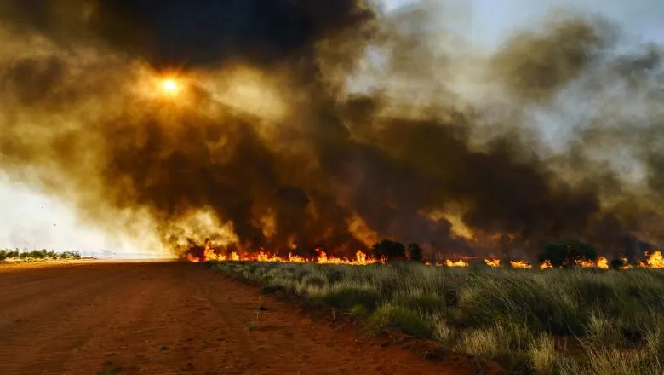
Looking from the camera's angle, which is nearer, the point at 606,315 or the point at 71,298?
the point at 606,315

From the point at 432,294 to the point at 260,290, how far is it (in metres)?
12.0

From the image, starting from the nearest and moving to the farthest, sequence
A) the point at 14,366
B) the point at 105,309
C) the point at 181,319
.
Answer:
the point at 14,366, the point at 181,319, the point at 105,309

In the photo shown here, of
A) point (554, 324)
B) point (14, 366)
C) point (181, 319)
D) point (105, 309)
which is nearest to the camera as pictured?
point (14, 366)

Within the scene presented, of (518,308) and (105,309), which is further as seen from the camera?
(105,309)

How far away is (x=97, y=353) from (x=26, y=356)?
136 centimetres

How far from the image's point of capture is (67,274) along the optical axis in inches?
1703

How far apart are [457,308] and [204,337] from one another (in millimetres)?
7667

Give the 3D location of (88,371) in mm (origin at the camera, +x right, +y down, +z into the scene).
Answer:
(-4389, 3313, 7234)

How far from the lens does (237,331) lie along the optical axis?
11031 millimetres

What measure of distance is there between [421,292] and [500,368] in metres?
7.40

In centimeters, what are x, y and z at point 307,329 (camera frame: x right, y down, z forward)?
(-71, 413, 1167)

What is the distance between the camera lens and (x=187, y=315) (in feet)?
45.4

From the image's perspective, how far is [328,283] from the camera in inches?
865

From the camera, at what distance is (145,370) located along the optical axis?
24.0 feet

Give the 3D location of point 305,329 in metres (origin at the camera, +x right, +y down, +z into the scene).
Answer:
(-0.78, 4.13, 11.67)

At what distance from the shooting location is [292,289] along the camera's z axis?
21.0m

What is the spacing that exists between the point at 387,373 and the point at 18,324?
11.8 meters

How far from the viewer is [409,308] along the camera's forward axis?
12.2 m

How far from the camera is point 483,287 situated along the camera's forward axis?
47.0 feet

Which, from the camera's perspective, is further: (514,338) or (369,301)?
(369,301)

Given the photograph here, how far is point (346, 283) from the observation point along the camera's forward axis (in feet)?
63.9

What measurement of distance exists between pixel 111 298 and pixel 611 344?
2002 centimetres
